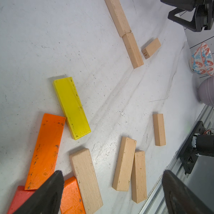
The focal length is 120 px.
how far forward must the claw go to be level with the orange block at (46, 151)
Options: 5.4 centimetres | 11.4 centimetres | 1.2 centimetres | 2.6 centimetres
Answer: 5.4 centimetres
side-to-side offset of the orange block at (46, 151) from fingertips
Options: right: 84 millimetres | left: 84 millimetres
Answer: left: 84 millimetres
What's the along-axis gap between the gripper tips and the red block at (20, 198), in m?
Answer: 0.017 metres
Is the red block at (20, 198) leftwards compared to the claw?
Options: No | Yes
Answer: Yes
